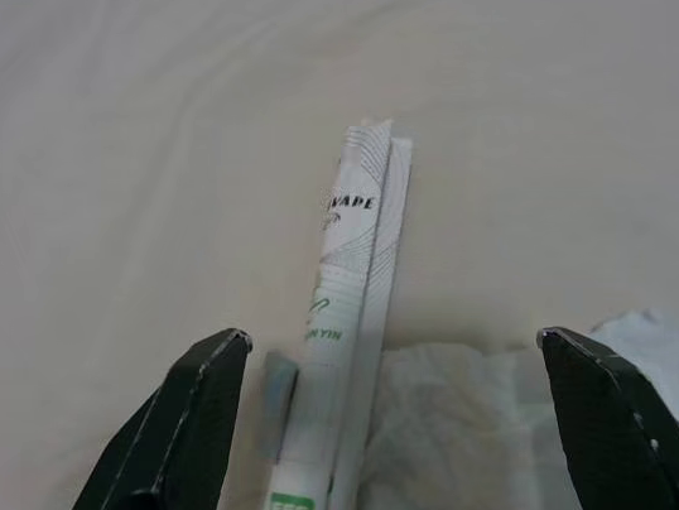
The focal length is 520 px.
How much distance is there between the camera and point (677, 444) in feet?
0.22

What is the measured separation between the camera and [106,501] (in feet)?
0.21

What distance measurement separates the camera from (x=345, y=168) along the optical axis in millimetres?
155

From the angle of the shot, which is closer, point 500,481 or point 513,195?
point 500,481

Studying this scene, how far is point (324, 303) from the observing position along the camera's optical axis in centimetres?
13.6

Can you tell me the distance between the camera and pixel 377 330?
0.462 feet

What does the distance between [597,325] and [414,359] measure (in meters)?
0.05

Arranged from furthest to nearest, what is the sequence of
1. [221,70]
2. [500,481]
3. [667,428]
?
[221,70]
[500,481]
[667,428]

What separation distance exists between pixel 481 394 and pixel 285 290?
0.07 meters

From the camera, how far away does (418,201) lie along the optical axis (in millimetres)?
170

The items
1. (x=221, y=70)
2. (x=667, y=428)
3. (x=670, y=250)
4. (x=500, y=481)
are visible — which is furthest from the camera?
(x=221, y=70)

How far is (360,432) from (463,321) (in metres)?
0.04

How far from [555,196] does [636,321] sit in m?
0.05

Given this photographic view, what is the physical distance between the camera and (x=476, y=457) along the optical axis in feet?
0.39

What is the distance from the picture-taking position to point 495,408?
12.5 centimetres

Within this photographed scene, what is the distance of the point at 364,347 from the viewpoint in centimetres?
13.6

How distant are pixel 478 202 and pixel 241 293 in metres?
0.08

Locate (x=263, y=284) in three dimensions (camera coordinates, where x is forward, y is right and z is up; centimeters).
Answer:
(16.7, -2.5, -1.0)

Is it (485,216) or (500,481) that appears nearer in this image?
(500,481)

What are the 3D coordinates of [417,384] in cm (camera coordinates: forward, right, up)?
(13.2, 2.0, -3.4)

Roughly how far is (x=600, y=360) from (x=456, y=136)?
0.375 ft

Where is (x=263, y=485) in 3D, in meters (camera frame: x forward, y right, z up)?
(0.133, -0.020, -0.060)
